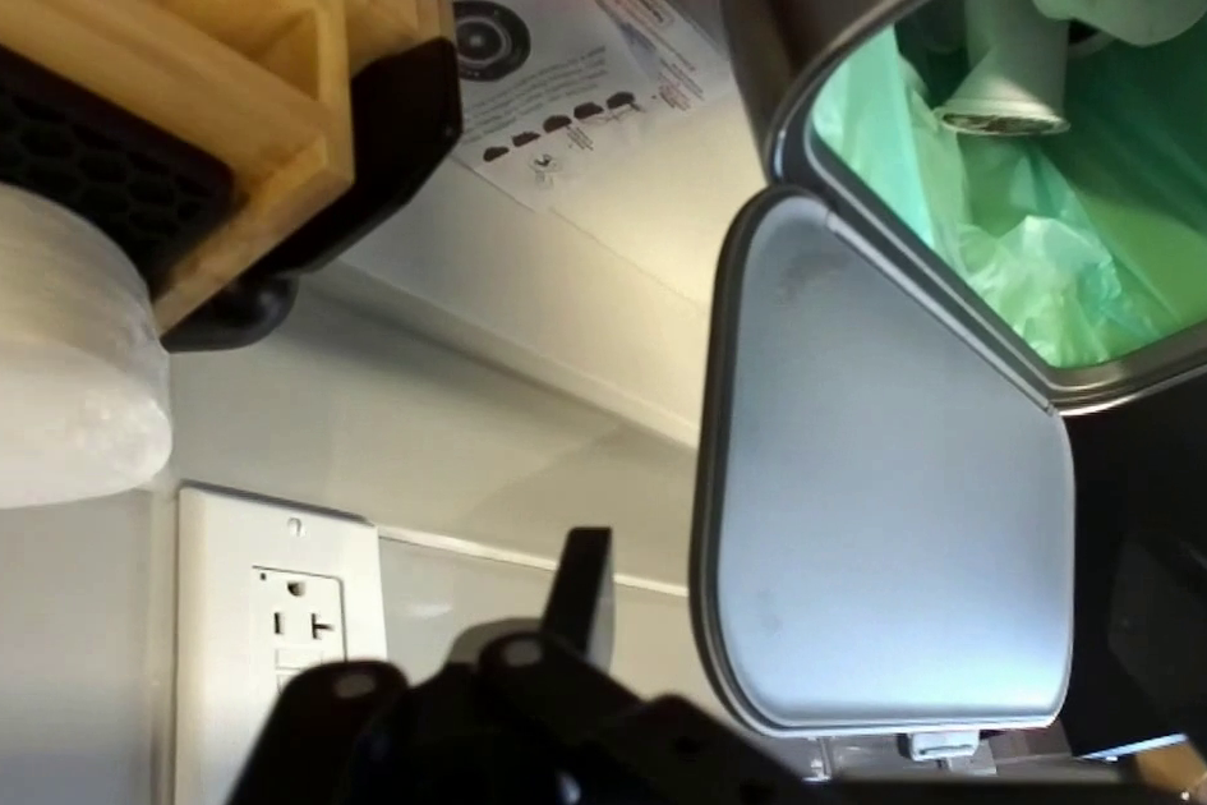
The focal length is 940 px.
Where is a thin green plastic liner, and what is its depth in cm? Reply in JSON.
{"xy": [1123, 225], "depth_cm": 35.6}
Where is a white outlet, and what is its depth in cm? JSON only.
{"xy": [277, 560], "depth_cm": 29.8}
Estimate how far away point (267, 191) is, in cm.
19.9
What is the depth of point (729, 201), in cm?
51.9
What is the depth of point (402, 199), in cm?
22.9
